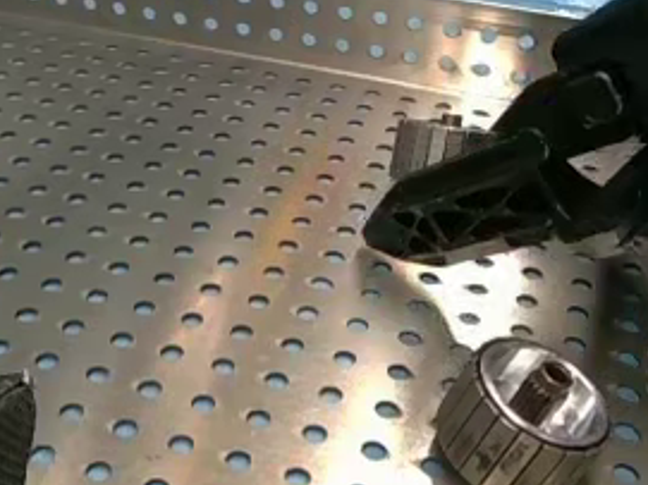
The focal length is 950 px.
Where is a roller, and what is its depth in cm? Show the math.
Location: (517, 419)
Edges: (452, 382), (585, 467)
Size in the image = sqrt((585 - 452)**2 + (467 - 382)**2) = 158 px
Actual size ~ 3.5 cm
Depth = focal length * actual size / size in the image = 950 * 3.5 / 158 = 21.0 cm
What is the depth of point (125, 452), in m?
0.220
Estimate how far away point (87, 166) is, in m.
0.322
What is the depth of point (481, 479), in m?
0.214
